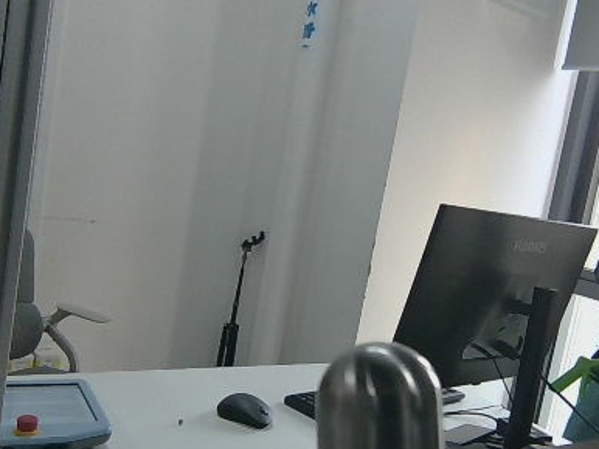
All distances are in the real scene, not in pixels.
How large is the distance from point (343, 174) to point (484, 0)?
0.821 meters

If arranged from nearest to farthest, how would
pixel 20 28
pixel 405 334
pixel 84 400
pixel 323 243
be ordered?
pixel 20 28 < pixel 405 334 < pixel 84 400 < pixel 323 243

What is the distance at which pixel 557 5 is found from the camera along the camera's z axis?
2899 mm

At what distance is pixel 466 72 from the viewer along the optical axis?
2.688 meters

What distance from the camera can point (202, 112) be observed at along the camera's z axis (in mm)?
2860

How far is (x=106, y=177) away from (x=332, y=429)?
269.0cm

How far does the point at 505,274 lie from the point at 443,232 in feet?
0.702

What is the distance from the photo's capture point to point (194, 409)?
131.8 cm

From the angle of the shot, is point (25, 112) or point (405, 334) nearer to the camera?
point (25, 112)

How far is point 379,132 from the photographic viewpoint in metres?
2.600

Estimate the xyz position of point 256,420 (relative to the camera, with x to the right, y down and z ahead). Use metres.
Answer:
(-0.076, 0.350, 1.280)

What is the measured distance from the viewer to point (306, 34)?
9.281 feet

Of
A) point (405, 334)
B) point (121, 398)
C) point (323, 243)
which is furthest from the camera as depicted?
point (323, 243)

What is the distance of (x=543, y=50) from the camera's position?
9.524 feet

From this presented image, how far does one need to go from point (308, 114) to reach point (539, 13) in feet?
3.216

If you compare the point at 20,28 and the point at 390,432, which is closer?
the point at 390,432

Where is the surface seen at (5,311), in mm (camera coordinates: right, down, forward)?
(-240, 71, 598)

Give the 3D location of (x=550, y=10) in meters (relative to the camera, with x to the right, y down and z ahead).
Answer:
(0.993, -0.848, 2.867)

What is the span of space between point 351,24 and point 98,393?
73.81 inches

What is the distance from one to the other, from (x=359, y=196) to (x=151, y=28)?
0.974 m

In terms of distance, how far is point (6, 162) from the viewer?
579 mm

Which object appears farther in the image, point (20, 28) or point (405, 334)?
point (405, 334)

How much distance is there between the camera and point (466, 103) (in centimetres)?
271.7
